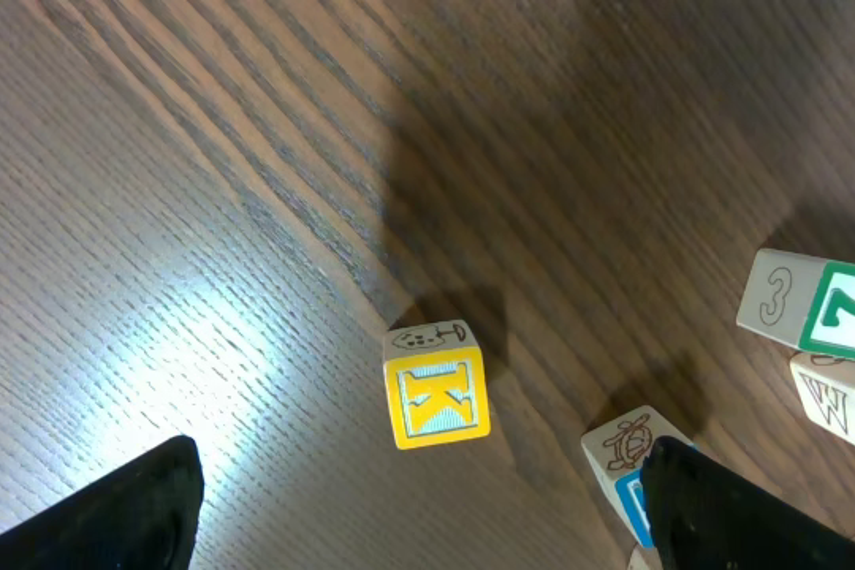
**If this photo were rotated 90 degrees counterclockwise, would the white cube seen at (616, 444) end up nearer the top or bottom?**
top

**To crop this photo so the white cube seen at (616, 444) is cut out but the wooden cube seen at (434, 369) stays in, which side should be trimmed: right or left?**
right

